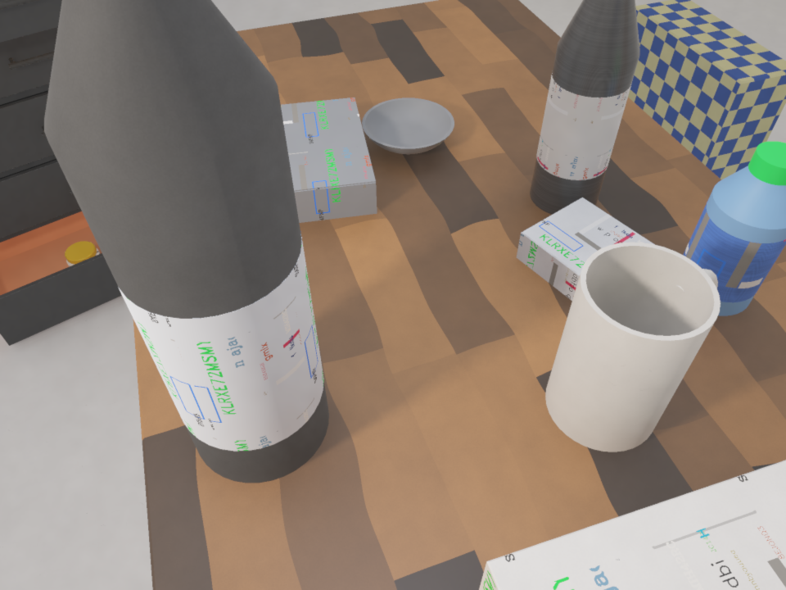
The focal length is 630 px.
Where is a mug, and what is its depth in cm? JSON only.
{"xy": [619, 362], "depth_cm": 33.5}
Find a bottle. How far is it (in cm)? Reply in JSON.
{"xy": [743, 227], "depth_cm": 41.5}
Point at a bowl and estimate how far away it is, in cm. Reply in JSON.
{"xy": [408, 124], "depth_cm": 64.4}
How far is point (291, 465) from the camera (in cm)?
38.4
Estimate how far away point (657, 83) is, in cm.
165.8
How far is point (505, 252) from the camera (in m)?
0.521
